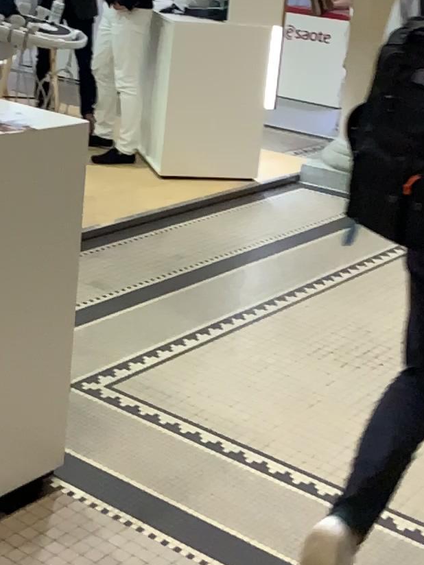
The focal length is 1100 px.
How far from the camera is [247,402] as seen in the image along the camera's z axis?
3641mm

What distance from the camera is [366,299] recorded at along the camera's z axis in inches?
181

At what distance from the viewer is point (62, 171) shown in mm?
2770

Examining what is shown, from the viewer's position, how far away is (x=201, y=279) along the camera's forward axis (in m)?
4.68

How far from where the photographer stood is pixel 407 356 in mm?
2574

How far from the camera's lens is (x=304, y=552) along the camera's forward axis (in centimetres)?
241

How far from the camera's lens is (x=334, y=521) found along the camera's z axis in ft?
8.36

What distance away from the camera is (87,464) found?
3.14 metres
